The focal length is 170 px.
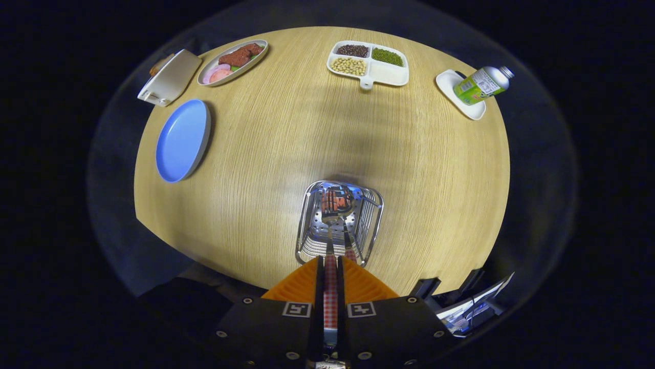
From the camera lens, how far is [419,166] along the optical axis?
9.46 inches

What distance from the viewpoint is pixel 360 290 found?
0.283 ft

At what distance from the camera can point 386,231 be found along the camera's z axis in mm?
252

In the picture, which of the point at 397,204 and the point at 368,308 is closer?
the point at 368,308

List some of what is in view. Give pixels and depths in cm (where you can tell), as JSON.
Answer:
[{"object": "wire holder", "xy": [371, 217]}, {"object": "spoon", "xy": [333, 216]}, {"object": "tabletop", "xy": [287, 148], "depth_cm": 25.1}, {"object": "blue plate", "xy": [182, 140]}, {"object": "white box", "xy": [171, 77]}, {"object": "bottle", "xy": [481, 84]}]

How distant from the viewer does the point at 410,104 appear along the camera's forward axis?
9.11 inches

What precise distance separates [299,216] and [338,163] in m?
0.112

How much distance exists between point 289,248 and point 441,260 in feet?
0.956

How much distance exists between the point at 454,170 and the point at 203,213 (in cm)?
49.1

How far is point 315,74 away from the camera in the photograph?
24.0 cm

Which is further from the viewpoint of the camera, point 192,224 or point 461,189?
point 192,224

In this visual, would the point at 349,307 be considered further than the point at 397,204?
No

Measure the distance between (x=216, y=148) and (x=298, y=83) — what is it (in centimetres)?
20.9

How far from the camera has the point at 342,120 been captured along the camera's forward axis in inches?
9.55

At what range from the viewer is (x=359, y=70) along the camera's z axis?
0.719ft

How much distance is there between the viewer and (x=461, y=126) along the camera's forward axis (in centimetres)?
22.8

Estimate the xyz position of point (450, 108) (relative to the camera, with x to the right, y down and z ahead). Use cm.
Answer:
(23.3, -18.6, 22.6)

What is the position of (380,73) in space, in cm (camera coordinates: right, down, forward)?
(8.7, -23.9, 21.7)
